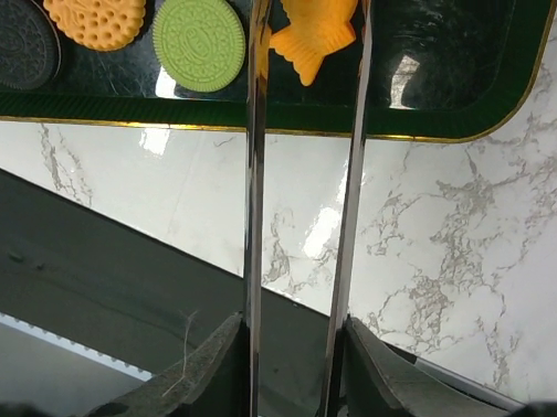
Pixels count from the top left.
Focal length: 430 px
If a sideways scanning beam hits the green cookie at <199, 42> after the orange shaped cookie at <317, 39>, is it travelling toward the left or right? left
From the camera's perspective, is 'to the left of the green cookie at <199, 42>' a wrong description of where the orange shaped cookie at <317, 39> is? yes
